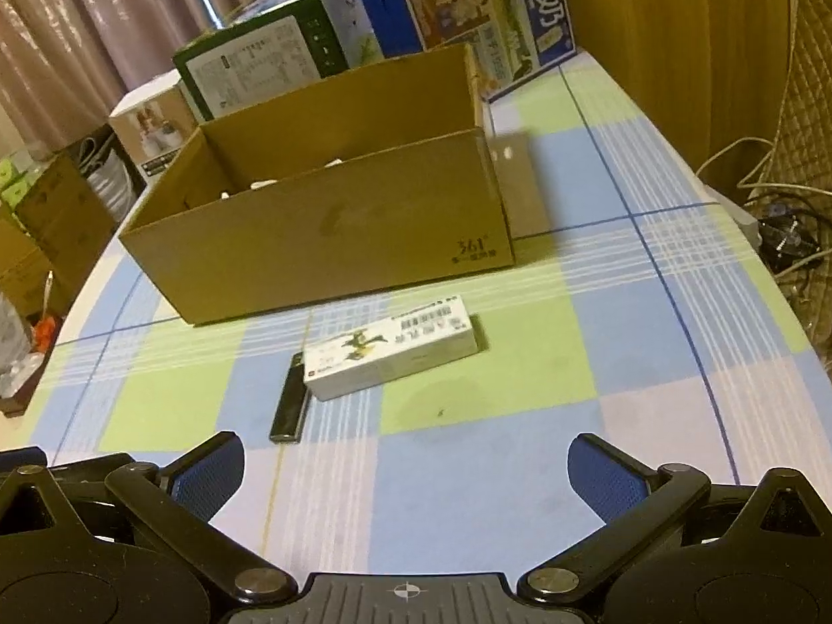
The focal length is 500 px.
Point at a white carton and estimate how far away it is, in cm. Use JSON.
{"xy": [401, 345], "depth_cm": 35.4}
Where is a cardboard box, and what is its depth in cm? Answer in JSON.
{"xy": [409, 209], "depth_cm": 37.2}
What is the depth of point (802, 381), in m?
0.253
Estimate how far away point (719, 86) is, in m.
0.731
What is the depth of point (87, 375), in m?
0.502
